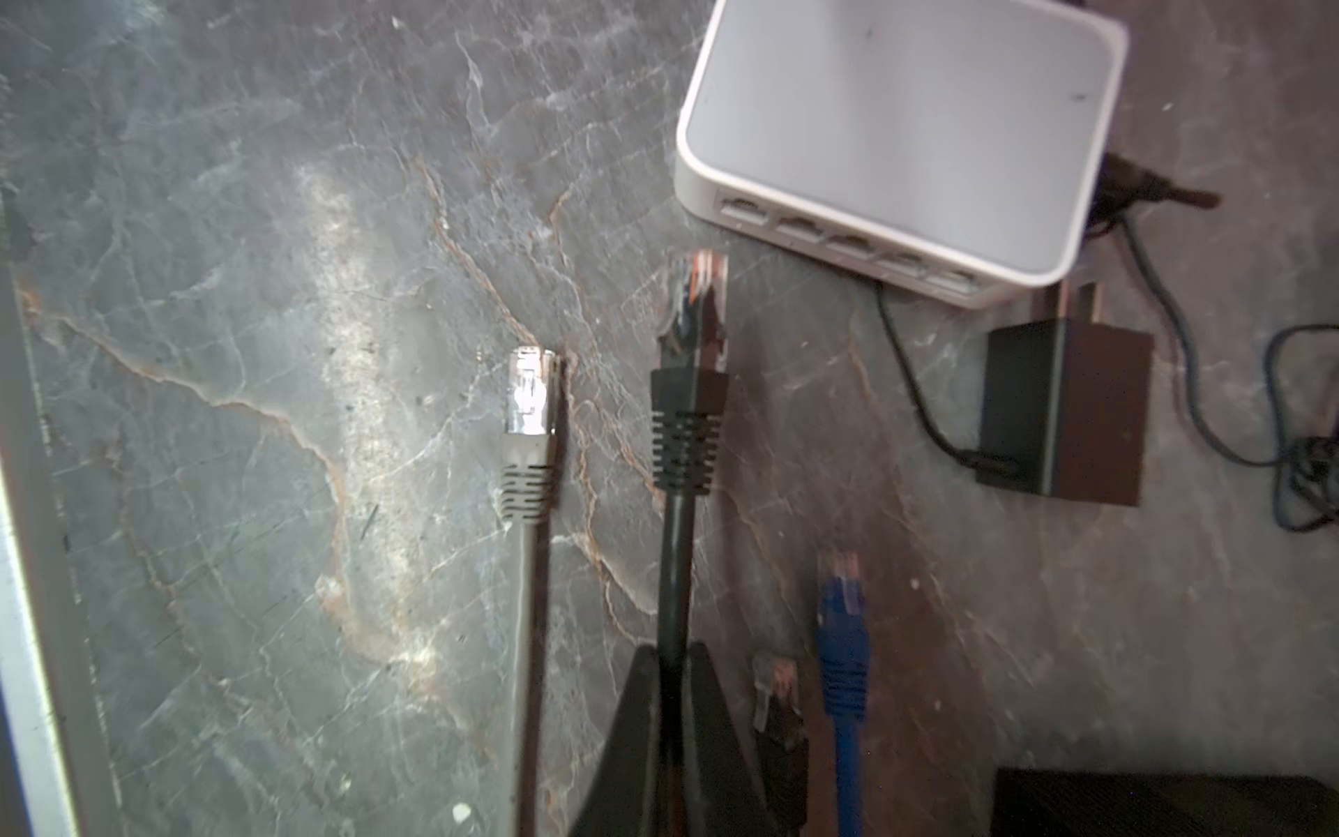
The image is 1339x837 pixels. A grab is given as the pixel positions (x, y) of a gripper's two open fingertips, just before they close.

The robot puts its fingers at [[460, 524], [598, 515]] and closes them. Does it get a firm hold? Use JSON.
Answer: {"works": true}

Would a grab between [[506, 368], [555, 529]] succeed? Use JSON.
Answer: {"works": false, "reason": "slips"}

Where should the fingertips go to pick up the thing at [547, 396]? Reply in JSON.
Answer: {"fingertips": [[463, 543], [587, 538]]}

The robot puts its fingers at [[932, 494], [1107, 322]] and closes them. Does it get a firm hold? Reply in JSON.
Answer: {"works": true}

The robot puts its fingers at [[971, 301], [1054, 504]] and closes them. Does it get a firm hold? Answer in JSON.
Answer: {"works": false, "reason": "blocked"}

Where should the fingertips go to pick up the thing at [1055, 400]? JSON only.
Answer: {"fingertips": [[1014, 290], [1017, 530]]}

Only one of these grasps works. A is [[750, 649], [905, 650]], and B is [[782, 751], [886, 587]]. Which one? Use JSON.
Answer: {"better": "A", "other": "blocked"}

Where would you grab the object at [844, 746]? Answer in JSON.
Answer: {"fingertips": [[772, 643], [879, 672]]}

